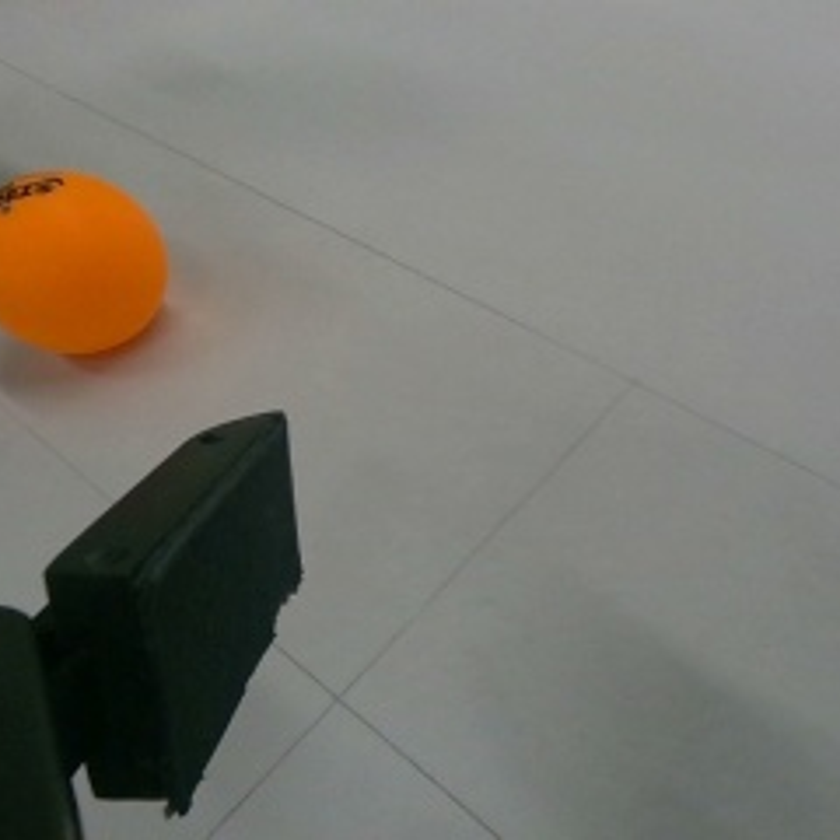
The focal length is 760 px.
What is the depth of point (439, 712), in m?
0.12
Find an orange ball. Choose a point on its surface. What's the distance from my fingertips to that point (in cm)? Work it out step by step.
Where the fingertips would meet: pixel (576, 478), depth ≈ 11.2 cm
Orange ball: pixel (61, 250), depth ≈ 15.2 cm
Forward = object depth − fingertip depth = 15.2 − 11.2 = 4.0 cm
Right of the fingertips ≈ -10.0 cm
Down from the fingertips ≈ -4.3 cm
Straight-line distance = √(forward² + right² + down²) = √(4.0² + (-10.0)² + (-4.3)²) = 11.6 cm
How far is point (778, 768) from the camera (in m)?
0.12
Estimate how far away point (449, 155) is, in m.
0.24
